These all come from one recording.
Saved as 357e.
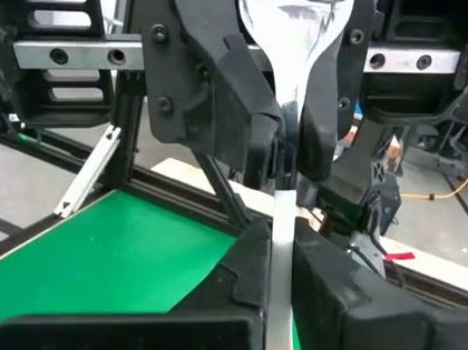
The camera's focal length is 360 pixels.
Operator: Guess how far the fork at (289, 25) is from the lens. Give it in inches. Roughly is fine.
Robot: 4
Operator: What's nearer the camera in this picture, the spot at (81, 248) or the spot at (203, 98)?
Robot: spot at (203, 98)
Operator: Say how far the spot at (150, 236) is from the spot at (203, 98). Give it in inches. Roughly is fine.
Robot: 17
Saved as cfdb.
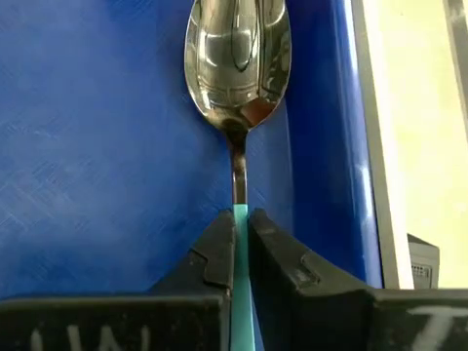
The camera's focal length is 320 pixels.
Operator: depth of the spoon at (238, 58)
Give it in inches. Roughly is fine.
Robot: 5
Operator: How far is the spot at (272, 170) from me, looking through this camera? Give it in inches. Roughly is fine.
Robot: 5
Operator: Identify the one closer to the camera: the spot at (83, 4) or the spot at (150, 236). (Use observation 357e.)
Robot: spot at (83, 4)
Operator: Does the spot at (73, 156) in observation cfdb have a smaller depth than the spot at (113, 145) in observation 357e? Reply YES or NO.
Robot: YES
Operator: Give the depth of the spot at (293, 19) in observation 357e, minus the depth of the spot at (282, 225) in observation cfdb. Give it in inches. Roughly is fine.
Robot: -1
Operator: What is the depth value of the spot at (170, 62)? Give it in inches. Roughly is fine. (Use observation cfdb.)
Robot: 5
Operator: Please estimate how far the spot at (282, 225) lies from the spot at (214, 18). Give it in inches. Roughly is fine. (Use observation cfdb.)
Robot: 3
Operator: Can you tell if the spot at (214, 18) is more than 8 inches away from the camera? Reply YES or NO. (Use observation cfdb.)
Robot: NO
